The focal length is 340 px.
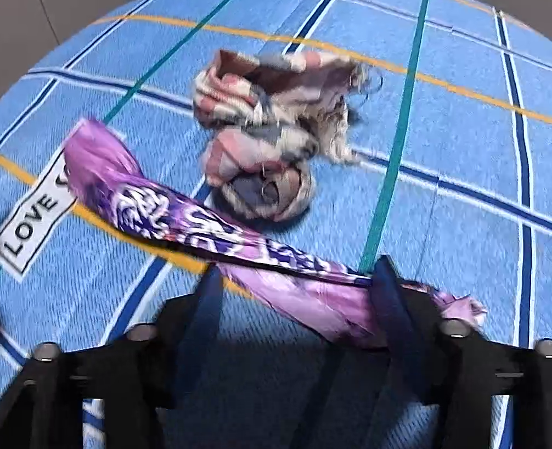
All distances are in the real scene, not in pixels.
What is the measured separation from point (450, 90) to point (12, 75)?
140.5cm

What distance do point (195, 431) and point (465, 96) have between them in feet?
0.739

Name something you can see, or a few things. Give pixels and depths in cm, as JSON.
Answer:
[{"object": "glossy purple plastic wrapper", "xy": [210, 228], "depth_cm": 12.9}, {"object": "crumpled plaid rag", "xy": [271, 139], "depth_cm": 11.0}]

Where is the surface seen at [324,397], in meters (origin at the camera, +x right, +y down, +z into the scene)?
(0.016, 0.062, 0.110)

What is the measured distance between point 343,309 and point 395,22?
0.221 metres

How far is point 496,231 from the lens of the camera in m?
0.136

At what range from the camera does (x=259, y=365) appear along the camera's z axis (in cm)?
11.7

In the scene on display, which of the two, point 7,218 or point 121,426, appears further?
point 7,218

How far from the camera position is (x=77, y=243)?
0.138m

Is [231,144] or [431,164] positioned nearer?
[231,144]

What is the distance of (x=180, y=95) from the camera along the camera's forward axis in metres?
0.182

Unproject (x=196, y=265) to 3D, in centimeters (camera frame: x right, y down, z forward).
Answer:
(-3.2, 1.7, 13.5)

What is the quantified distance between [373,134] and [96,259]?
148 millimetres

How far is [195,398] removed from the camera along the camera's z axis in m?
0.110

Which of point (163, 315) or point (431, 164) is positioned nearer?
point (163, 315)

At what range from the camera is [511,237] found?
0.439ft

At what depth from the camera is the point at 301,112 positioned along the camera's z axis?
0.474 ft

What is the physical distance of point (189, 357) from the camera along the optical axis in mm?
84
